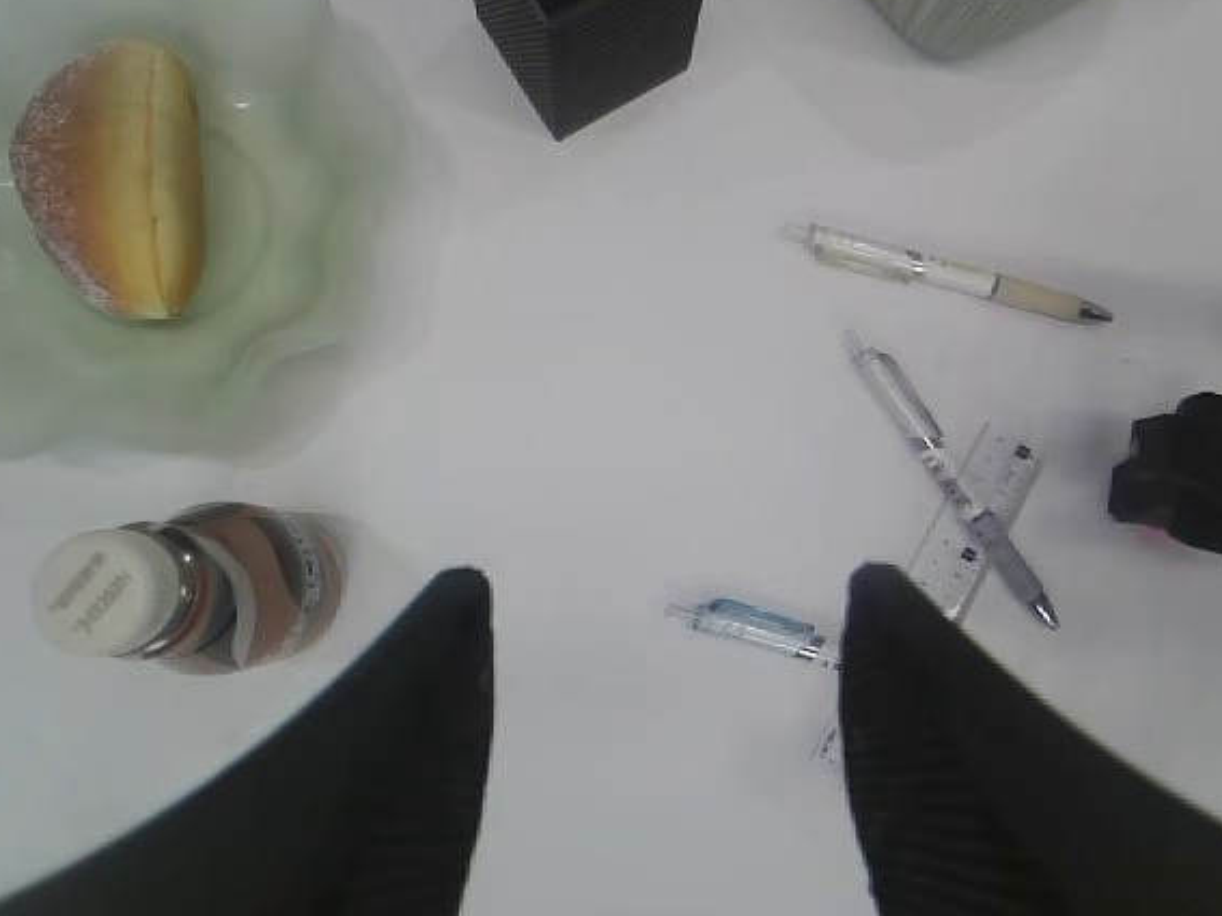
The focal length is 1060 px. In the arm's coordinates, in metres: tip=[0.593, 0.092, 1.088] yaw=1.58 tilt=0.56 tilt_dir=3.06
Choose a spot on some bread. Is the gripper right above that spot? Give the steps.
Bread: pixel (108, 139)
Going straight down, the gripper lands at: (613, 591)
Offset right in the image ≈ -0.191 m
Offset up in the image ≈ 0.167 m
Image right, in the arm's axes = (cos(yaw), sin(yaw)) = (cos(1.58), sin(1.58)) = (-0.009, 1.000)
Image up, in the arm's axes = (-sin(yaw), cos(yaw)) = (-1.000, -0.009)
Move = offset right * image right + offset up * image up = -0.191 * (-0.009, 1.000) + 0.167 * (-1.000, -0.009) = (-0.165, -0.193) m
Target = tip + move = (0.593, 0.092) + (-0.165, -0.193) = (0.428, -0.101) m
Length of the move = sqrt((-0.165)^2 + (-0.193)^2) = 0.254 m
Lined up (within 0.02 m)? 0.254 >= 0.02, so no
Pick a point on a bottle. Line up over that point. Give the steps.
Bottle: pixel (227, 587)
Going straight down, the gripper lands at: (613, 591)
Offset right in the image ≈ -0.117 m
Offset up in the image ≈ 0.003 m
Image right, in the arm's axes = (cos(yaw), sin(yaw)) = (cos(1.58), sin(1.58)) = (-0.009, 1.000)
Image up, in the arm's axes = (-sin(yaw), cos(yaw)) = (-1.000, -0.009)
Move = offset right * image right + offset up * image up = -0.117 * (-0.009, 1.000) + 0.003 * (-1.000, -0.009) = (-0.002, -0.117) m
Target = tip + move = (0.593, 0.092) + (-0.002, -0.117) = (0.591, -0.025) m
Length of the move = sqrt((-0.002)^2 + (-0.117)^2) = 0.117 m
Lined up before moving (within 0.02 m)? 0.117 >= 0.02, so no
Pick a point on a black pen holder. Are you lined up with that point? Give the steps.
Black pen holder: pixel (587, 42)
Going straight down, the gripper lands at: (613, 591)
Offset right in the image ≈ -0.014 m
Offset up in the image ≈ 0.201 m
Image right, in the arm's axes = (cos(yaw), sin(yaw)) = (cos(1.58), sin(1.58)) = (-0.009, 1.000)
Image up, in the arm's axes = (-sin(yaw), cos(yaw)) = (-1.000, -0.009)
Move = offset right * image right + offset up * image up = -0.014 * (-0.009, 1.000) + 0.201 * (-1.000, -0.009) = (-0.201, -0.016) m
Target = tip + move = (0.593, 0.092) + (-0.201, -0.016) = (0.392, 0.076) m
Length of the move = sqrt((-0.201)^2 + (-0.016)^2) = 0.202 m
Lined up (within 0.02 m)? 0.202 >= 0.02, so no
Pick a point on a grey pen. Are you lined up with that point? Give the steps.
Grey pen: pixel (878, 367)
Going straight down, the gripper lands at: (613, 591)
Offset right in the image ≈ 0.112 m
Offset up in the image ≈ 0.094 m
Image right, in the arm's axes = (cos(yaw), sin(yaw)) = (cos(1.58), sin(1.58)) = (-0.009, 1.000)
Image up, in the arm's axes = (-sin(yaw), cos(yaw)) = (-1.000, -0.009)
Move = offset right * image right + offset up * image up = 0.112 * (-0.009, 1.000) + 0.094 * (-1.000, -0.009) = (-0.095, 0.111) m
Target = tip + move = (0.593, 0.092) + (-0.095, 0.111) = (0.498, 0.203) m
Length of the move = sqrt((-0.095)^2 + 0.111^2) = 0.146 m
Lined up (within 0.02 m)? 0.146 >= 0.02, so no
